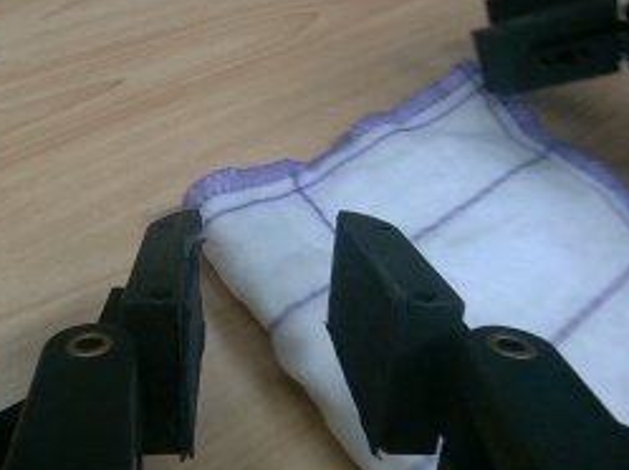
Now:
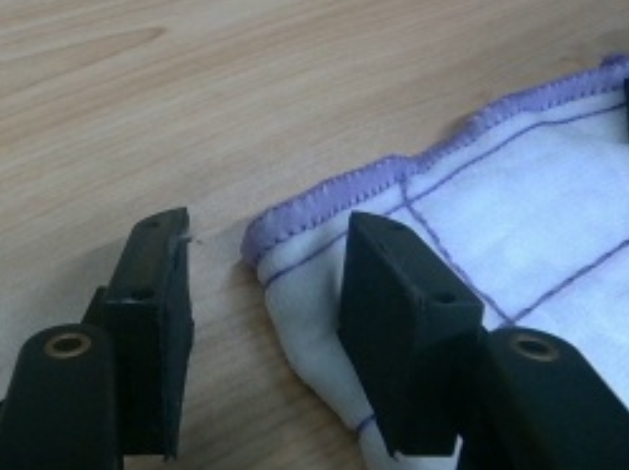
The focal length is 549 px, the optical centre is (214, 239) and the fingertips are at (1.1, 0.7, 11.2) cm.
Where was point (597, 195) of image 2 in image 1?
[439, 177]
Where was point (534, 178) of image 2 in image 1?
[392, 168]
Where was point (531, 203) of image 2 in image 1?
[390, 185]
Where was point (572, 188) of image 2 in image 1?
[420, 173]
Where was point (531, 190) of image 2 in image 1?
[390, 177]
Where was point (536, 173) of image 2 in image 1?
[393, 164]
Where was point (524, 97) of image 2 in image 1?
[388, 114]
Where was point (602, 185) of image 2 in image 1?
[443, 169]
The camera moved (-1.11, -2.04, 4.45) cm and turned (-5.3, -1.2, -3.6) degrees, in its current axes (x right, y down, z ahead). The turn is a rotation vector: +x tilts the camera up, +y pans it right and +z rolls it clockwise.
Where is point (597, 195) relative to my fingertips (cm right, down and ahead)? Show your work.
In image 1: (439, 177)
Lens distortion: small
With the camera's turn undone = (439, 177) rotated by (5.3, 1.2, 3.6) degrees = (461, 139)
Parallax in x = 461 - 597 = -136 px
Pixels from centre = 461 - 214 = 247 px
Depth = (focal length * move right - pixels from centre * move ahead) / parallax = (549 * (-1.11) - 247 * 4.45) / (-136) = (-609.39 - 1099.15) / (-136) = -1708.54 / (-136) = 12.6 cm
Right of the camera = (x - centre x) * depth / focal length = (597 - 214) * 12.6 / 549 = 8.8 cm
Down from the camera = (y - centre y) * depth / focal length = (195 - 239) * 12.6 / 549 = -1.0 cm
From the fingertips = (right, down, depth) - fingertips = (8.8, -1.0, 12.6) - (1.1, 0.7, 11.2) = (7.7, -1.7, 1.4) cm
Is that point where the fingertips would close? no
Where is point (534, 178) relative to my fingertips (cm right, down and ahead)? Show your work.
In image 1: (392, 168)
Lens distortion: small
With the camera's turn undone = (392, 168) rotated by (5.3, 1.2, 3.6) degrees = (414, 127)
Parallax in x = 414 - 534 = -120 px
Pixels from centre = 414 - 214 = 200 px
Depth = (focal length * move right - pixels from centre * move ahead) / parallax = (549 * (-1.11) - 200 * 4.45) / (-120) = (-609.39 - 890) / (-120) = -1499.39 / (-120) = 12.5 cm
Right of the camera = (x - centre x) * depth / focal length = (534 - 214) * 12.5 / 549 = 7.3 cm
Down from the camera = (y - centre y) * depth / focal length = (178 - 239) * 12.5 / 549 = -1.4 cm
From the fingertips = (right, down, depth) - fingertips = (7.3, -1.4, 12.5) - (1.1, 0.7, 11.2) = (6.2, -2.1, 1.3) cm
Is that point where the fingertips would close? no
